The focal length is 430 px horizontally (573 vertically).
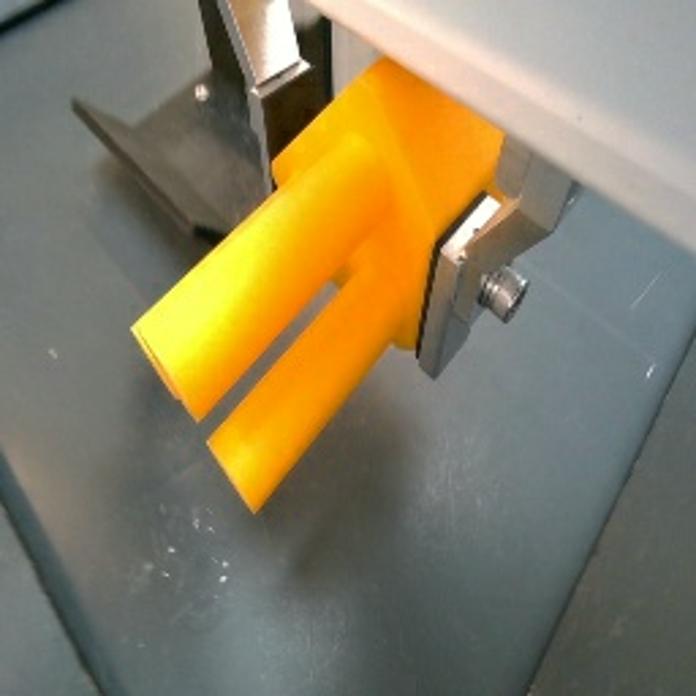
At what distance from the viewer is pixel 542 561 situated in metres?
0.176

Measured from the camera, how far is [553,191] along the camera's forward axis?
3.51 inches

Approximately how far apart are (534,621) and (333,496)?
0.293 ft

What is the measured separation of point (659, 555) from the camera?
0.504 feet

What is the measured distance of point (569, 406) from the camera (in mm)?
205

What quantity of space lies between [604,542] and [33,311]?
0.968 feet

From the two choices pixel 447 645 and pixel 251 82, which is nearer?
pixel 251 82

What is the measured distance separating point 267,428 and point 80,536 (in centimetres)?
12.4

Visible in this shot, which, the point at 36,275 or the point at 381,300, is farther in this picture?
the point at 36,275

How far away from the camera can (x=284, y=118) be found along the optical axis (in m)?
0.150

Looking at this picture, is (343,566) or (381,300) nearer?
(381,300)

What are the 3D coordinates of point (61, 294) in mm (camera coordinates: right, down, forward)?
(-159, -23, 239)

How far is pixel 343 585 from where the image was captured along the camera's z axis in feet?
0.573

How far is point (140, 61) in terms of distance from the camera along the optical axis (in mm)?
330

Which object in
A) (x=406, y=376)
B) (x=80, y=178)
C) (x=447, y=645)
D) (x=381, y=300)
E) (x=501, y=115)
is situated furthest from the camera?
(x=80, y=178)

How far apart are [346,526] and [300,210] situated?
0.114m

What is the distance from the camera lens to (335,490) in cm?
19.1

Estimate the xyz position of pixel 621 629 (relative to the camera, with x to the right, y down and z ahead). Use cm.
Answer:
(9.7, 7.3, 14.6)

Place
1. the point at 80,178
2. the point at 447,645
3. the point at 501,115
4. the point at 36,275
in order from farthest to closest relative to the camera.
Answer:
1. the point at 80,178
2. the point at 36,275
3. the point at 447,645
4. the point at 501,115

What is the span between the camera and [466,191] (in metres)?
0.119

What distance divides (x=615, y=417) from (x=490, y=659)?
0.106 metres

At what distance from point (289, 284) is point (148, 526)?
0.126m

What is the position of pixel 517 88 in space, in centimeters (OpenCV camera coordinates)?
(2.8, -3.1, 6.7)
